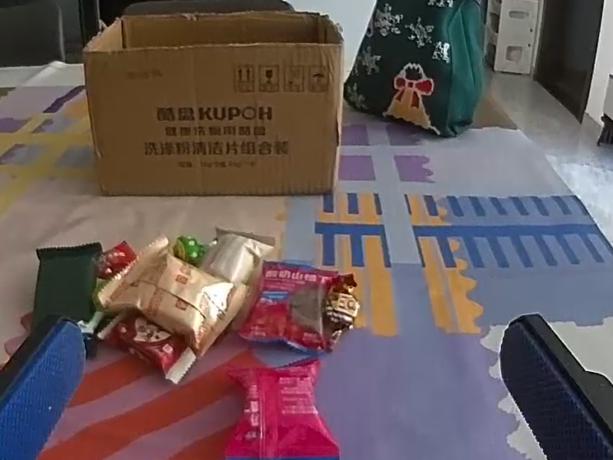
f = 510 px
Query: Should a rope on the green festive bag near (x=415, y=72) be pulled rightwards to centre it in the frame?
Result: No
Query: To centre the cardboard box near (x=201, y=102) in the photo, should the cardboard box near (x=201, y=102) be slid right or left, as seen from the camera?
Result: Right
